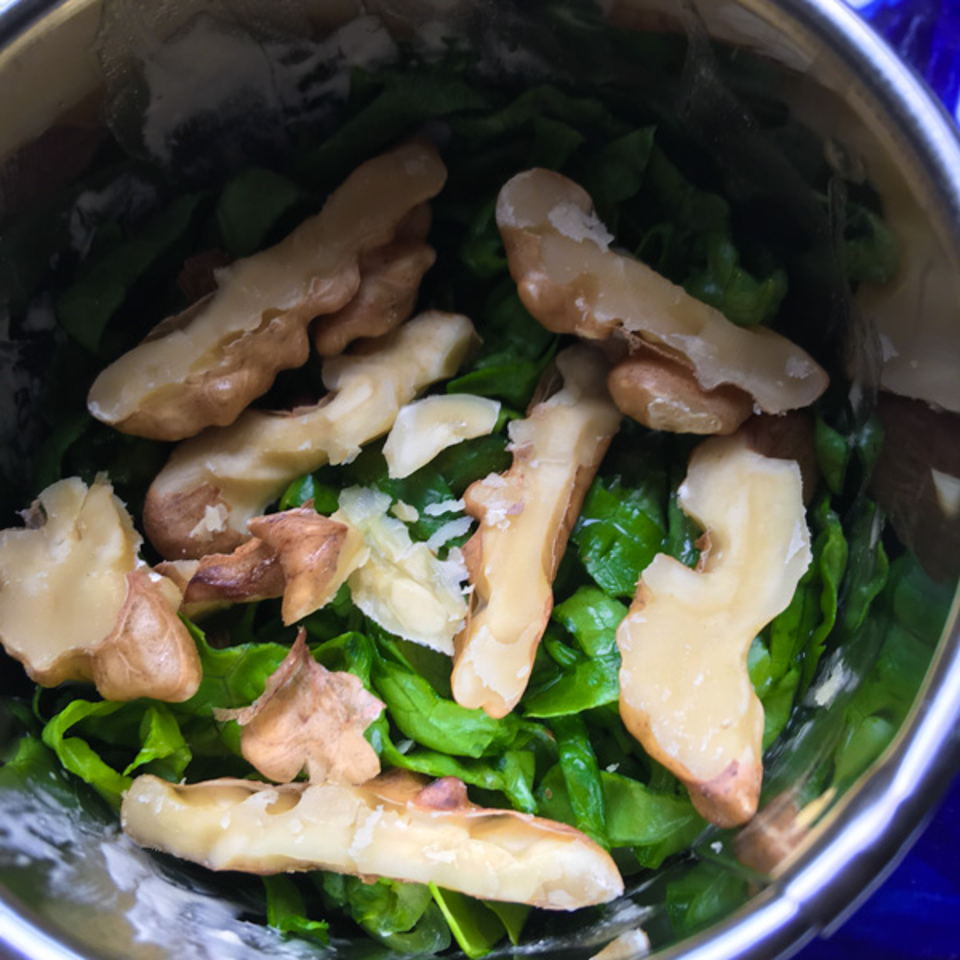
Let me know the length of the light brown nut @ 375,834. No need to be exact. Reply in plain English.
40 mm.
What distance is the light brown nut @ 375,834 from the camera at? No need to be exact. Reply in plain English.
It's about 127 mm away.
